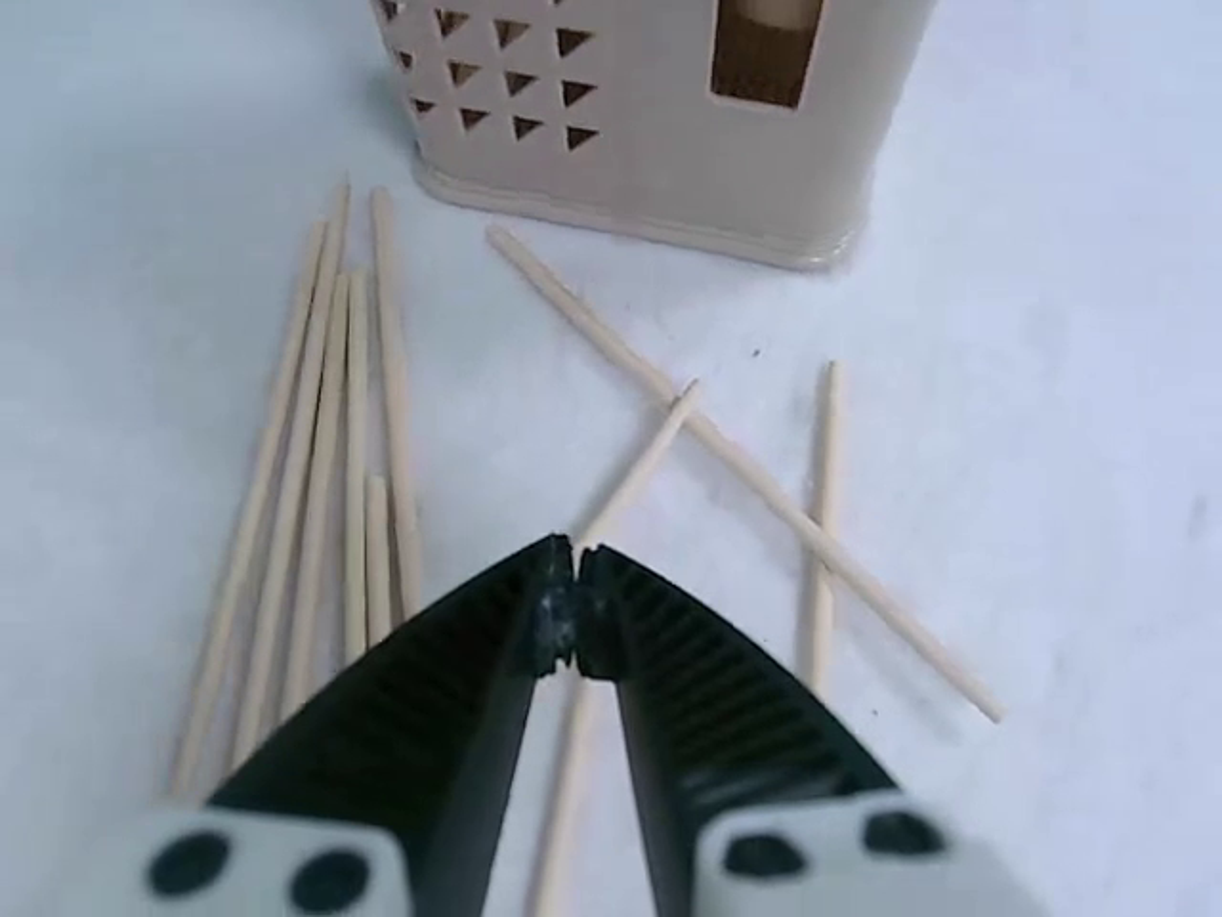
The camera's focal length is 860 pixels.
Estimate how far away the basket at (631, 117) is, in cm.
24.6
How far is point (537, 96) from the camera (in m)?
0.23
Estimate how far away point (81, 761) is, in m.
0.21
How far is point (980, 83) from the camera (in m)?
0.30
